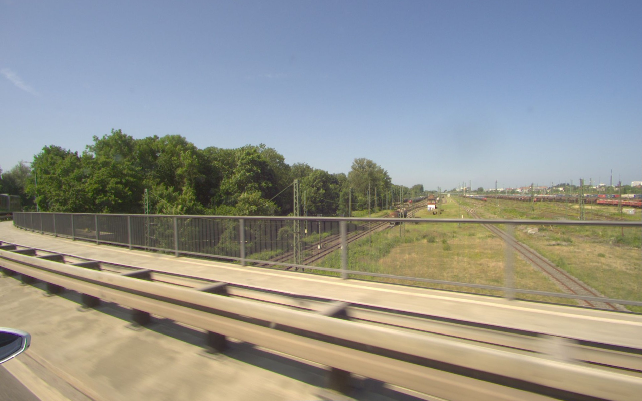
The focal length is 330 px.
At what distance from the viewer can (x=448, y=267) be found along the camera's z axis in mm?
43226

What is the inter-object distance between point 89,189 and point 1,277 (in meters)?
49.4

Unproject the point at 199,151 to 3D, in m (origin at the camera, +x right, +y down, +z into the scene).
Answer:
(-28.52, -12.29, 76.79)

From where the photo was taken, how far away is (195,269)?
664cm

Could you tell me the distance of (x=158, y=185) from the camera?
58.5m

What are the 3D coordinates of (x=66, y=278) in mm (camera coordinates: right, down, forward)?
(-3276, 884, 4222)

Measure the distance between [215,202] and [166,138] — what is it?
681 inches

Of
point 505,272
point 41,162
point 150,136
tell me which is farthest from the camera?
point 150,136

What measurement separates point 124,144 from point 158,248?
71.6m

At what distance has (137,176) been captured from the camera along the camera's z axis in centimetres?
5899

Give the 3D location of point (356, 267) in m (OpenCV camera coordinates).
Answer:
(4.35, 7.32, 40.77)

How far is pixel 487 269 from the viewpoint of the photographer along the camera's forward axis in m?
41.7

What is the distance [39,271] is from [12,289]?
175 centimetres

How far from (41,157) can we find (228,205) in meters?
32.8

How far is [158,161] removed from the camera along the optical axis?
70.2m

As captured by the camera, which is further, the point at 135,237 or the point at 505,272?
the point at 505,272

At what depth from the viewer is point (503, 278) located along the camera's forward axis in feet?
121

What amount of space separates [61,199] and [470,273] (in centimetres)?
5468

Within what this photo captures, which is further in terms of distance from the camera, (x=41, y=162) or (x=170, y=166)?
(x=170, y=166)

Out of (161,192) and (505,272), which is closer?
(505,272)

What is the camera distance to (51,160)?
2063 inches

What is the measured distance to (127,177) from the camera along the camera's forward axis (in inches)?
2180

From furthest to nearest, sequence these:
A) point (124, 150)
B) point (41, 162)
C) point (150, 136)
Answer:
point (150, 136), point (124, 150), point (41, 162)
